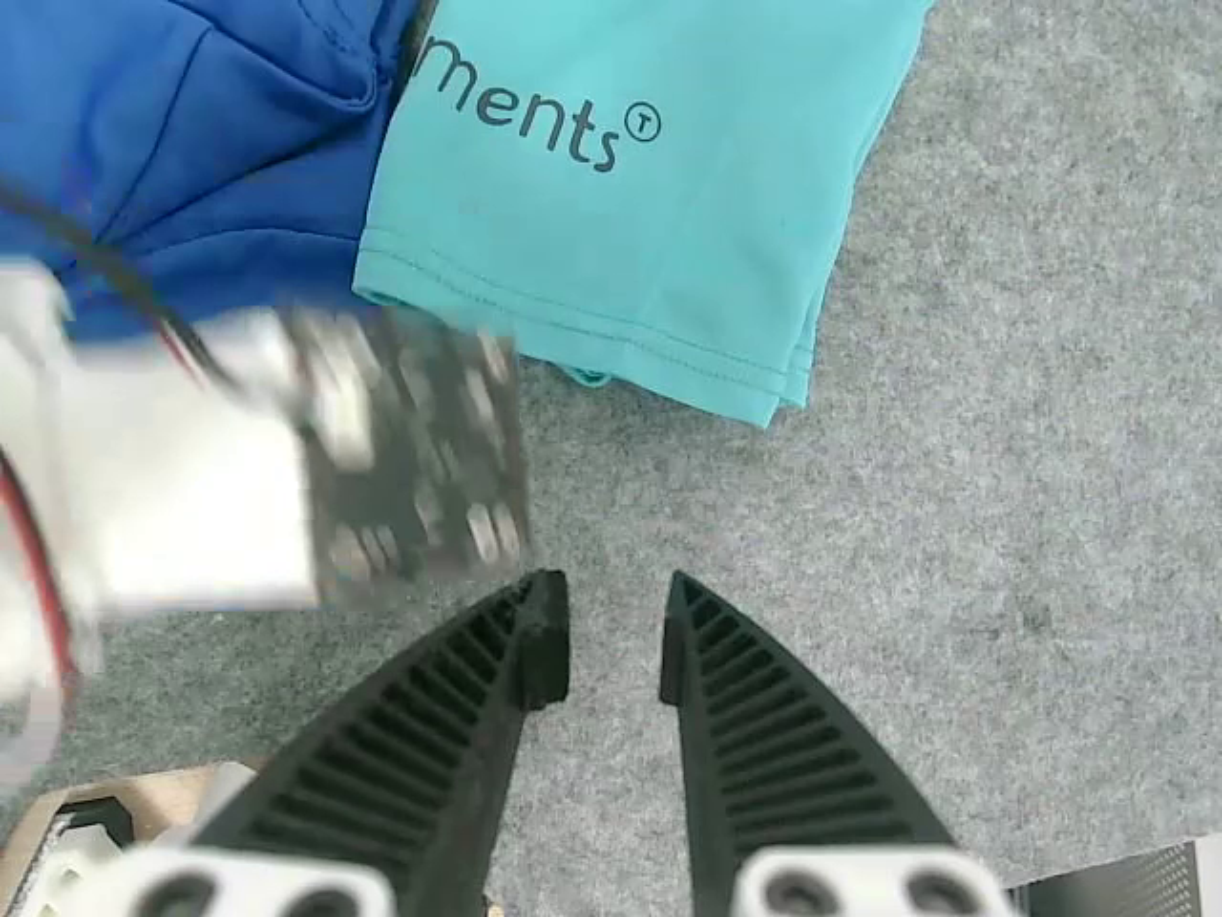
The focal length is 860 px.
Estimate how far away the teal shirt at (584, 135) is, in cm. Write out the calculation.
Physical size ≈ 13.3 cm
Endpoints: (411, 80), (847, 220)
Size in pixels = sqrt((847 - 411)^2 + (220 - 80)^2) = 458 px
Distance = focal length * physical size / size in pixels = 860 * 13.3 / 458 = 25.0 cm
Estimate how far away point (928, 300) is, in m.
0.306
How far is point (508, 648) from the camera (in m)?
0.117
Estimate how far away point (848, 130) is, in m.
0.263
